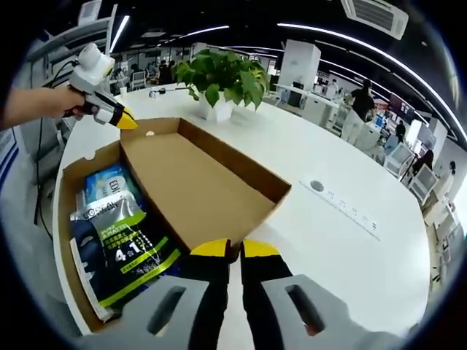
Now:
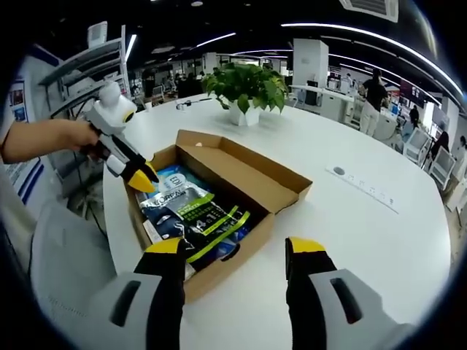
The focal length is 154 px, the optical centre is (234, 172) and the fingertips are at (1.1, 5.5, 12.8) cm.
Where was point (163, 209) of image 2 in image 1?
[89, 226]
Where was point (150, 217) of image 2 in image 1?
[76, 235]
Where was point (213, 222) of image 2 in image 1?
[135, 256]
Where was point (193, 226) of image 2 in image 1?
[112, 258]
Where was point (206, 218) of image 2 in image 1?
[128, 248]
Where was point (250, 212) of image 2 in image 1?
[181, 251]
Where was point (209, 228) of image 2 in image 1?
[129, 264]
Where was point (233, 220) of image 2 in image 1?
[158, 258]
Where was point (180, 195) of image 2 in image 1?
[111, 209]
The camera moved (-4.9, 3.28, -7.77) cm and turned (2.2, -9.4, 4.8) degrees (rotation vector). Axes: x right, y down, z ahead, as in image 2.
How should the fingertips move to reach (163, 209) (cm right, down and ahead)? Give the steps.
Match in image 1: (89, 226)
Lens distortion: too large to triangulate
Estimated depth: about 23.0 cm
Right of the camera: about -11.8 cm
Down from the camera: about 6.1 cm
Offset = (right, down, depth) - fingertips = (-11.8, 6.1, 23.0) - (1.1, 5.5, 12.8) = (-12.9, 0.6, 10.2) cm
Would the fingertips close on that exact spot? no
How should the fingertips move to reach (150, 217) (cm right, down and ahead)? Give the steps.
Match in image 1: (76, 235)
Lens distortion: too large to triangulate
Estimated depth: about 21.4 cm
Right of the camera: about -13.5 cm
Down from the camera: about 7.3 cm
Offset = (right, down, depth) - fingertips = (-13.5, 7.3, 21.4) - (1.1, 5.5, 12.8) = (-14.6, 1.8, 8.6) cm
Would the fingertips close on that exact spot? no
